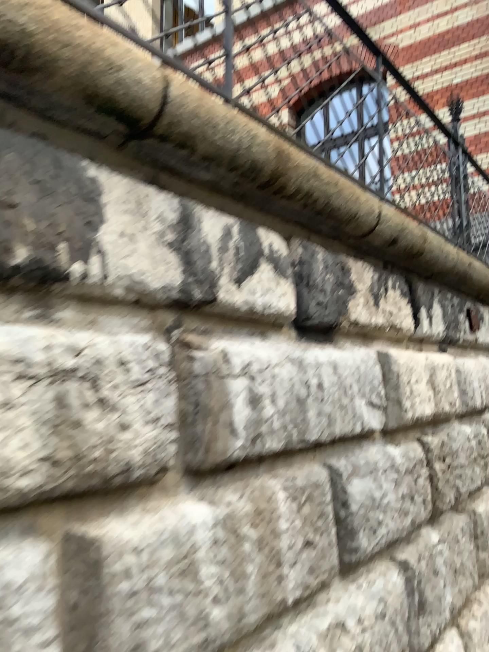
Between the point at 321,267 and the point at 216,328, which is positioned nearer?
the point at 216,328

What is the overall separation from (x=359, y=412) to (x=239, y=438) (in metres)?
0.83

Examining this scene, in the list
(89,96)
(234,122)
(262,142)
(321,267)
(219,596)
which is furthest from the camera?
(321,267)

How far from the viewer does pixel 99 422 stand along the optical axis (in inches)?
44.5

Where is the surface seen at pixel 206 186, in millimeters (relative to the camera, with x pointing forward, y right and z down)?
(1703, -117, -419)

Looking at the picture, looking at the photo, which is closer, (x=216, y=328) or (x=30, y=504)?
(x=30, y=504)

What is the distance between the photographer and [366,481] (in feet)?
6.87

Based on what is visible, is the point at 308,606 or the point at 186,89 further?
the point at 308,606

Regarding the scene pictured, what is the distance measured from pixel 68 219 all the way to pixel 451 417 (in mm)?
2440

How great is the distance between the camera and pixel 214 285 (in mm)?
1565

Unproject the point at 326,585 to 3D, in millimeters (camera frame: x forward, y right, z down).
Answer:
(1796, 274, 886)

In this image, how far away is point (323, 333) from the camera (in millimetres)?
2109

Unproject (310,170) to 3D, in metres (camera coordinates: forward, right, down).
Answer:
(1.88, 0.23, -0.51)

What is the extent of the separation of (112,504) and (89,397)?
0.29 meters

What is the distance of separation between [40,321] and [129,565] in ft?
1.81

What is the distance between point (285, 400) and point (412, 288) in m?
1.61

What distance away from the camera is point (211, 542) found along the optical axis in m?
1.35

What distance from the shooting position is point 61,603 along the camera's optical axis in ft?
3.46

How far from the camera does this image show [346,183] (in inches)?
82.4

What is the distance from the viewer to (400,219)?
2639mm

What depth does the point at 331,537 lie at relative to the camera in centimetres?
182

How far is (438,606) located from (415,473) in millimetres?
650

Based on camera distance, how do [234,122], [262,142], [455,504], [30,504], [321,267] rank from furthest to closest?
[455,504]
[321,267]
[262,142]
[234,122]
[30,504]
